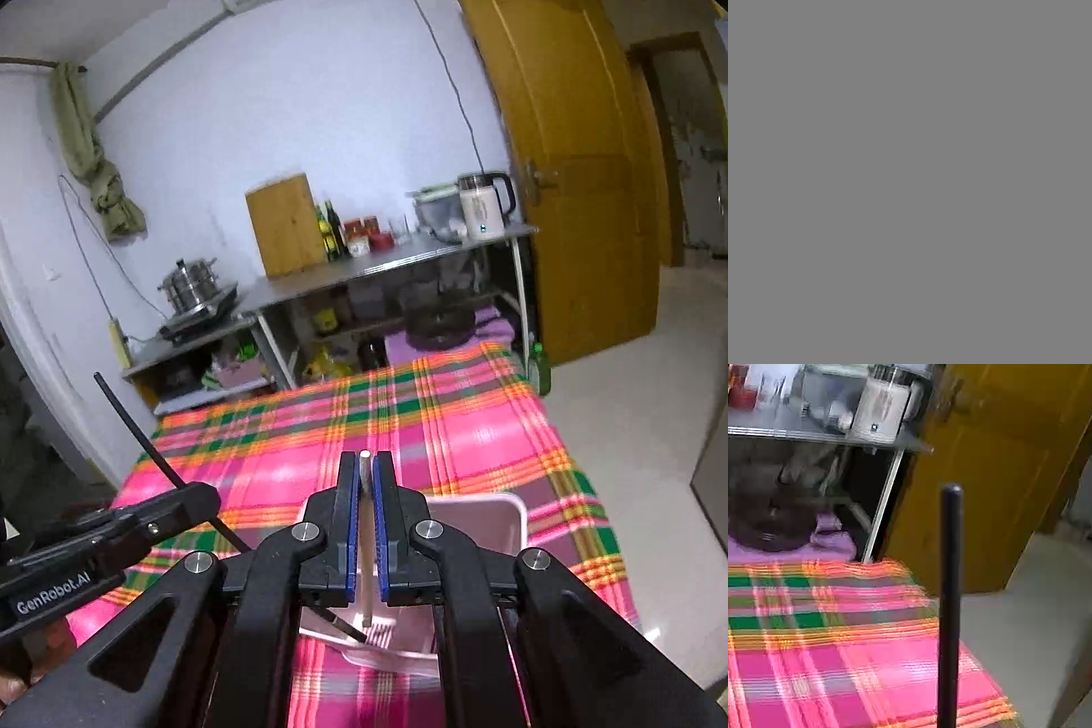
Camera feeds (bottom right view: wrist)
Q1. Could you work out the distance between the point at (853, 430) and the point at (1017, 655)?
A) 0.7 meters
B) 1.2 meters
A1. B)

Q2. Could you work out the distance between the point at (781, 527) and the point at (979, 569)?
A) 1.0 meters
B) 0.7 meters
A2. A)

Q3. Could you work out the distance between the point at (1056, 687) and the point at (805, 493)?
A) 1.3 meters
B) 2.3 meters
A3. A)

Q4. Give me the range from the camera to the point at (1017, 655).
A) 3.5 meters
B) 1.7 meters
C) 0.9 meters
D) 7.0 meters
A4. B)

Q5. More than 0.69 meters between the camera and the point at (870, 506)?
A) Yes
B) No
A5. A)

Q6. Distance of the point at (1056, 687) from the lens?
A) 1.6 meters
B) 0.9 meters
A6. A)

Q7. What is the depth value of the point at (853, 430)?
A) 4.6 meters
B) 8.7 meters
C) 2.4 meters
D) 1.3 meters
A7. D)

Q8. Which is further into the scene, the point at (979, 569) or the point at (781, 527)?
A) the point at (781, 527)
B) the point at (979, 569)
A8. B)

